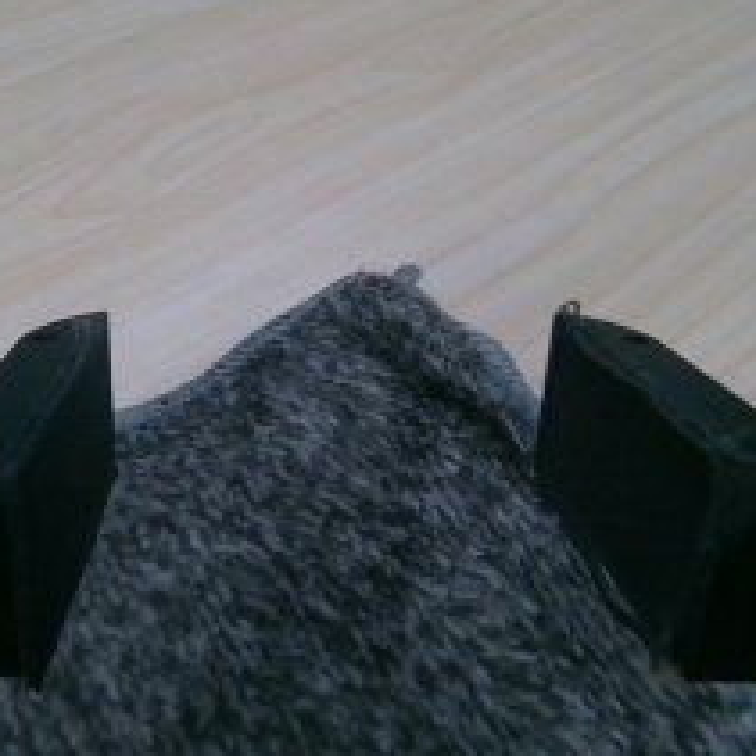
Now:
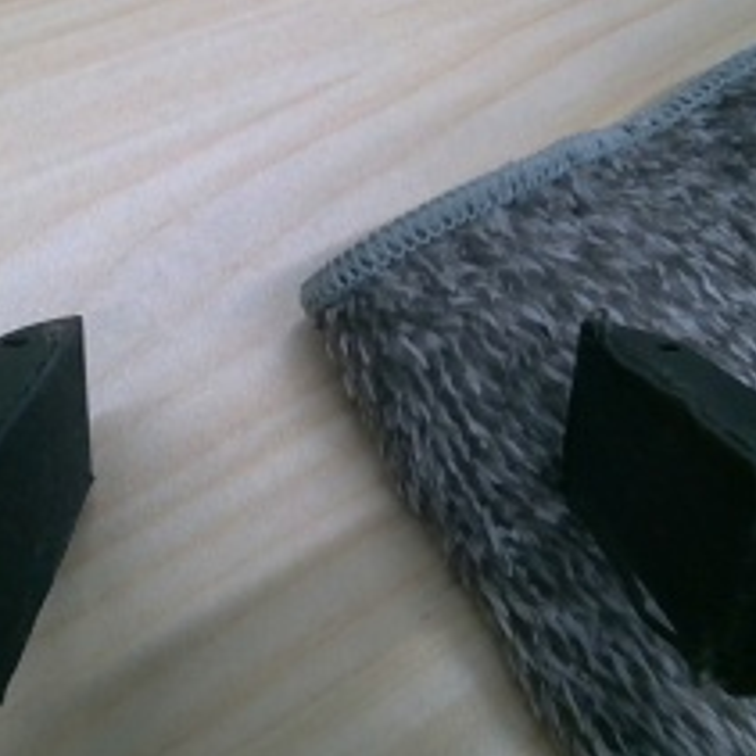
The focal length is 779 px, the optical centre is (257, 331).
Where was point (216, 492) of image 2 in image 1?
out of view
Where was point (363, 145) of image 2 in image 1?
out of view
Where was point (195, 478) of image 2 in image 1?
out of view
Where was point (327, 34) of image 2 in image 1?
out of view
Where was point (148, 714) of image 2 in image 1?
out of view
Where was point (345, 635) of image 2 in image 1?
out of view
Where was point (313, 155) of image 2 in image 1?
out of view
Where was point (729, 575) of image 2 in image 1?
on the gripper
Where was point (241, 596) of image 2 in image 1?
out of view
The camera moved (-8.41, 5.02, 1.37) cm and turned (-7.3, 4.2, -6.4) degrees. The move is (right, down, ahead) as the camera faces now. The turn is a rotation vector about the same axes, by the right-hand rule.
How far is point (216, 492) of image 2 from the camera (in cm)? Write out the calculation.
Same point in image 1: out of view, so can't triangulate
Depth ≈ 11.1 cm
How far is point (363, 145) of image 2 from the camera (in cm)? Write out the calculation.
Same point in image 1: out of view, so can't triangulate
Depth ≈ 13.8 cm
